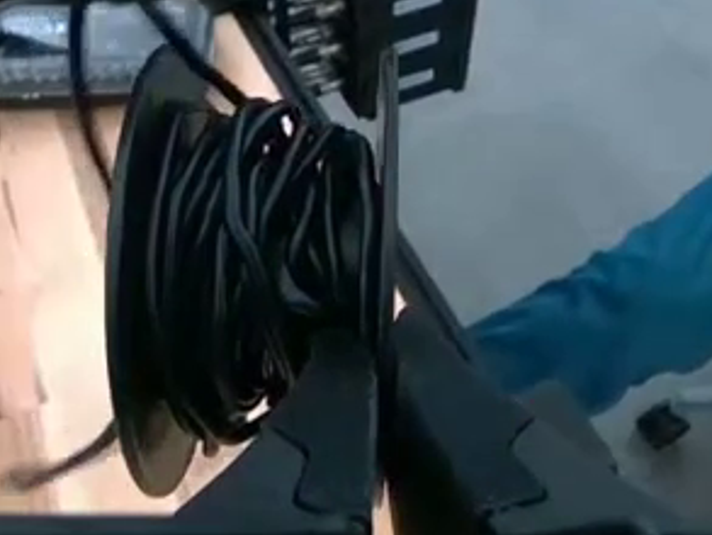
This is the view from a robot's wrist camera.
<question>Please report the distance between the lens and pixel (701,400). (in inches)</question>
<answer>42.0 inches</answer>
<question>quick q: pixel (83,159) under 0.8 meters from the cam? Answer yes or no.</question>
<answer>yes</answer>
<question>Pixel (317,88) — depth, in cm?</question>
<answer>71.7 centimeters</answer>
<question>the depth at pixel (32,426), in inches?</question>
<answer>15.5 inches</answer>
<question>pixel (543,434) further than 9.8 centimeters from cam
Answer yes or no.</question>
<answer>no</answer>
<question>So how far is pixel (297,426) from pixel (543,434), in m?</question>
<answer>0.022 meters</answer>
